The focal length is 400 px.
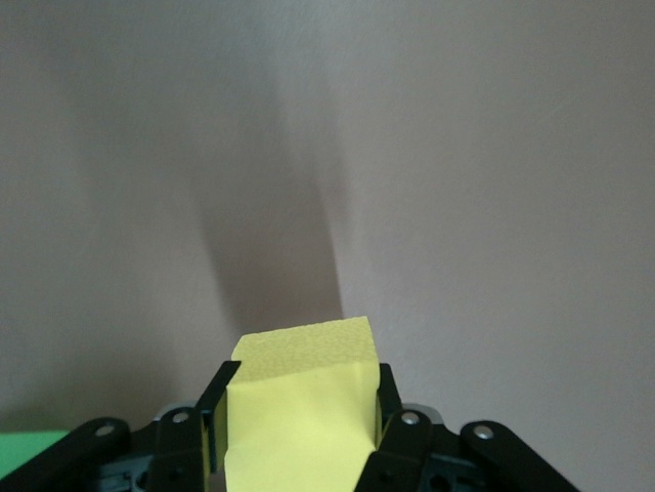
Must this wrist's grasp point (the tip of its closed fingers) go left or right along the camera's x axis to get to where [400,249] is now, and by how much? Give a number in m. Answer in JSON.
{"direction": "right", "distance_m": 0.054}

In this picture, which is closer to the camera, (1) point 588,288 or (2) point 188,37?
(2) point 188,37

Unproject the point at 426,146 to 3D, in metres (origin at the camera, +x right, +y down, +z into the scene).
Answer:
(0.057, -0.063, 0.238)

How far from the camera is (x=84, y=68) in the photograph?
0.706 ft

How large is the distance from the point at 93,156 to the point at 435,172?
0.653 feet

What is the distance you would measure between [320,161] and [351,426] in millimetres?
150

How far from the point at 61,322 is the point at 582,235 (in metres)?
0.33

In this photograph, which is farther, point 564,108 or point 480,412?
point 480,412

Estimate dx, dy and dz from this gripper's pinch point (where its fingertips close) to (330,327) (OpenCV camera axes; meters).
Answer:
(0.010, -0.029, 0.007)

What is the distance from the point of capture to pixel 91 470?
0.325 ft

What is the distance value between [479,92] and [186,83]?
170 millimetres

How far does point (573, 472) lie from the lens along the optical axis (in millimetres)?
285

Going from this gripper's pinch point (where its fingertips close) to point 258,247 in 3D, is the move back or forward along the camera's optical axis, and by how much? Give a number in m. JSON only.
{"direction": "forward", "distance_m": 0.076}

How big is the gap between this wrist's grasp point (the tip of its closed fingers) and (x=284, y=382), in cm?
3.5

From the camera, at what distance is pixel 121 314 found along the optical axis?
0.24 m

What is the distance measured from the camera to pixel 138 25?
21.4 cm

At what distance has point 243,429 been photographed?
13.5cm

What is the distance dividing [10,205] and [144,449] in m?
0.19

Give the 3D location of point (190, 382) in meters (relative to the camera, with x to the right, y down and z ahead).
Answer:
(-0.089, 0.084, 0.251)

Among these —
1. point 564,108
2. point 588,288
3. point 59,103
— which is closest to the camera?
point 59,103

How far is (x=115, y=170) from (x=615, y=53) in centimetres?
30.4

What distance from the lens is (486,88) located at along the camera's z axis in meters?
0.23

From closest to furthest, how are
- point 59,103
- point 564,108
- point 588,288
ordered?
point 59,103, point 564,108, point 588,288

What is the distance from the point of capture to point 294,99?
22.7 cm

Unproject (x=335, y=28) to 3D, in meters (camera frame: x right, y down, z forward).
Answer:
(0.002, -0.125, 0.223)

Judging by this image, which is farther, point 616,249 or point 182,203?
point 616,249

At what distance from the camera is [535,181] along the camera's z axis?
247mm
